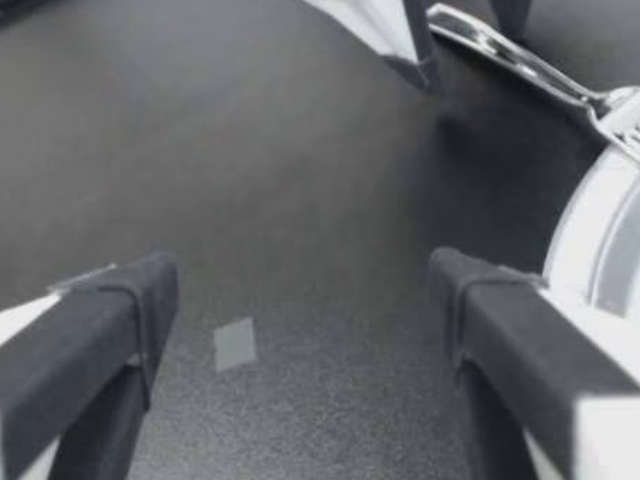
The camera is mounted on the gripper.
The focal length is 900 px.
Of the fork located at (565, 85) and the point at (595, 230), the lower depth value goes to the point at (595, 230).
The fork located at (565, 85) and the point at (510, 225) are 6.9 cm apart.
Between the point at (595, 230) and the point at (612, 133), the distance is 4.2 cm.
The z-distance from the camera to the point at (510, 225) is 36.1 cm.
The range from the camera to the point at (630, 170) is 33.3 cm.
The extra depth of the point at (187, 50) over the point at (203, 248) is 9.1 cm.
